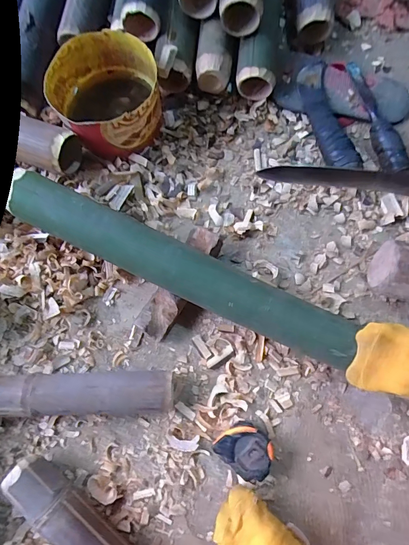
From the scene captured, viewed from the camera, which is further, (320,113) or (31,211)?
(320,113)

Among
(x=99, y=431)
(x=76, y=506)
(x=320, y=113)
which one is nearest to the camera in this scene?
(x=76, y=506)

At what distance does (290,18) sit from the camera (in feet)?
2.019

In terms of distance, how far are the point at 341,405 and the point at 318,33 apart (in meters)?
0.569

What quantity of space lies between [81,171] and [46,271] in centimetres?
16.5

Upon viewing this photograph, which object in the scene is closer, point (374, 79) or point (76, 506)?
point (76, 506)

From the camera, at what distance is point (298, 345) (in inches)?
17.09

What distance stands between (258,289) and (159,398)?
18.2 centimetres

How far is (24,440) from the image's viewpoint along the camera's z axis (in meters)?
0.478

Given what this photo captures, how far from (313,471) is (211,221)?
36.9 centimetres

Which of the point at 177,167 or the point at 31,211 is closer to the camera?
the point at 31,211

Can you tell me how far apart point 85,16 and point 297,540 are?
31.06 inches

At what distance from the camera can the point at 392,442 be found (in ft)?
1.525

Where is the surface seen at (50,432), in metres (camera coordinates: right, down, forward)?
(-0.208, 0.215, 0.479)

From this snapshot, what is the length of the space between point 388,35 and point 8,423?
0.833 metres

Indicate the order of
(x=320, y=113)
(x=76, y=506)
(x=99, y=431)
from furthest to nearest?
(x=320, y=113) → (x=99, y=431) → (x=76, y=506)

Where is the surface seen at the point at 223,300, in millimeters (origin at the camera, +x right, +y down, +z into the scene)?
(23, 34, 433)

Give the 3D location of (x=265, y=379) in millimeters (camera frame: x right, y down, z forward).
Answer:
(84, 147, 488)

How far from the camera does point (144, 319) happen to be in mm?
473

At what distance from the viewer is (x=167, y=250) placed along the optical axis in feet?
1.428

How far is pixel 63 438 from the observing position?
0.479m

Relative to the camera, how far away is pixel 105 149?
53.2 centimetres

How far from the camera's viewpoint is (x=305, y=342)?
42.9 centimetres
